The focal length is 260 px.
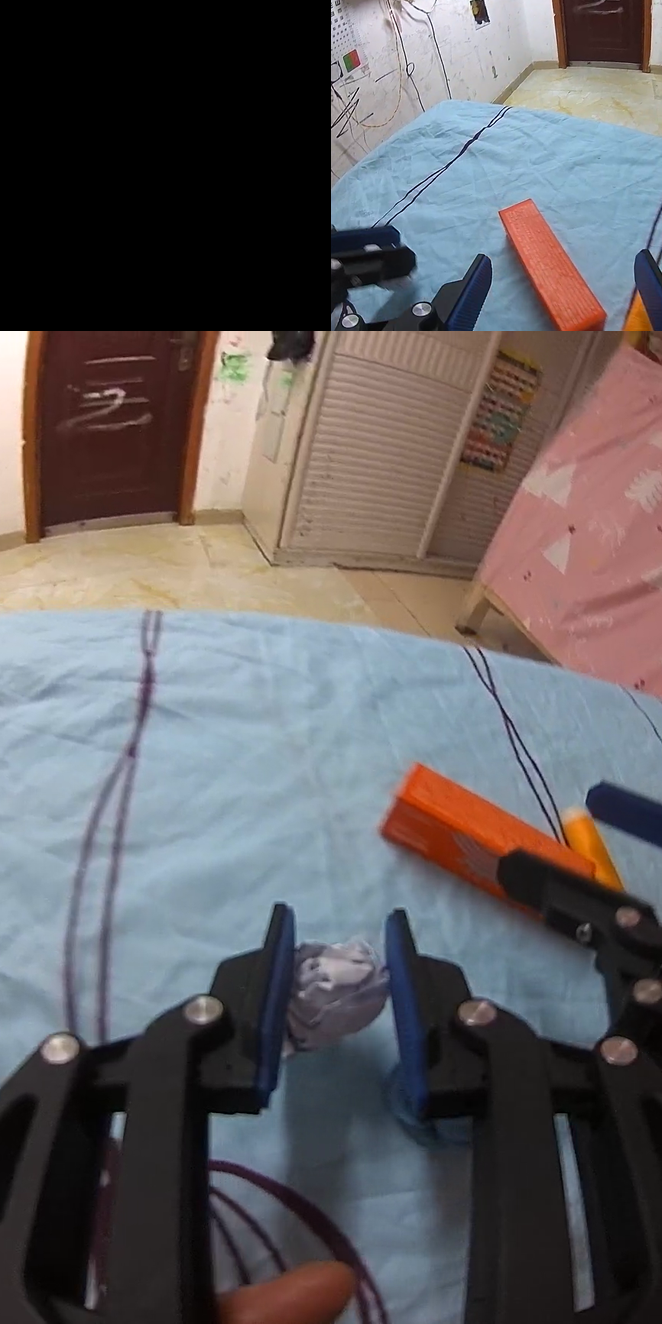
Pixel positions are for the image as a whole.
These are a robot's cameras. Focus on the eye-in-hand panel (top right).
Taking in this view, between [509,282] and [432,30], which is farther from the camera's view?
[432,30]

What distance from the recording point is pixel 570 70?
238.6 cm

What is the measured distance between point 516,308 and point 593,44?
2.599 m

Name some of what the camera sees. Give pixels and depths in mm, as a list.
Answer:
- orange box (553,278): 122 mm

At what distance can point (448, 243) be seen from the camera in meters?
0.188

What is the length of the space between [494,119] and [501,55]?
187.7cm

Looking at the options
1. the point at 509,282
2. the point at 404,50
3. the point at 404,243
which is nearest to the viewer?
the point at 509,282

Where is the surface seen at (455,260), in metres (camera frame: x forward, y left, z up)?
(0.174, 0.031, -0.065)

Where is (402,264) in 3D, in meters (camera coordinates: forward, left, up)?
(0.131, 0.054, -0.052)

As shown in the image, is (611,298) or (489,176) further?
(489,176)

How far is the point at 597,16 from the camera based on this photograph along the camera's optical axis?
6.642 feet

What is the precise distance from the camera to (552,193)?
0.199 metres

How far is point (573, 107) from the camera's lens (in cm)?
180.9

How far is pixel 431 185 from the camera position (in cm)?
24.7

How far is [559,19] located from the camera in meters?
2.166

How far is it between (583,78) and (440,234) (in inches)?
90.27

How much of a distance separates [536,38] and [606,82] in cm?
87.6

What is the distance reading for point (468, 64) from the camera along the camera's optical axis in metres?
1.630
